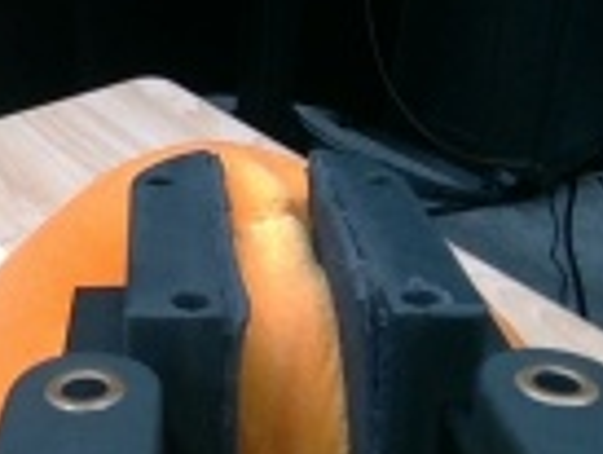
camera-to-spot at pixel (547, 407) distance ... 2.8 inches
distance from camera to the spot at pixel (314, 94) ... 78.5 inches
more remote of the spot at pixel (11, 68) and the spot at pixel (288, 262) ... the spot at pixel (11, 68)
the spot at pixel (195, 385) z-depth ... 3.0 inches
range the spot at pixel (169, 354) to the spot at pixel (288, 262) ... 0.9 inches
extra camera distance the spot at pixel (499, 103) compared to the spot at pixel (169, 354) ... 67.6 inches
